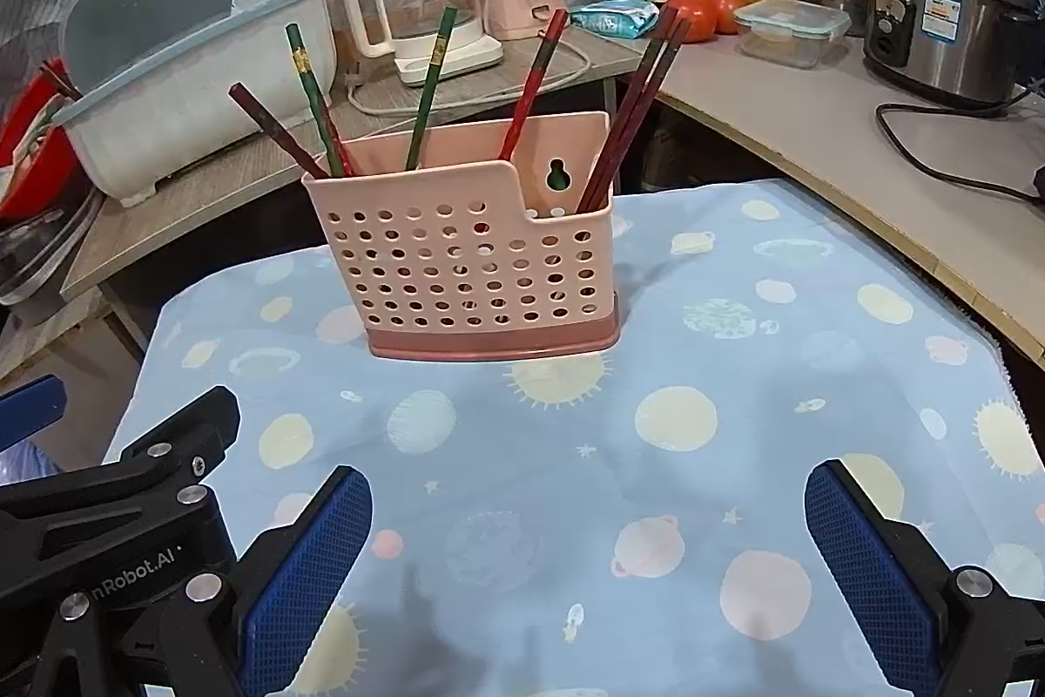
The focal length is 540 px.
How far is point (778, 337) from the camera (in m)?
0.360
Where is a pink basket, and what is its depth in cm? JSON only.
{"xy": [457, 260], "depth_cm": 31.7}
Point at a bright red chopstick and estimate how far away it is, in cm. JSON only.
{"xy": [559, 16], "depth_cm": 28.1}
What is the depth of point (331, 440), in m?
0.327
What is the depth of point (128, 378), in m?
0.568
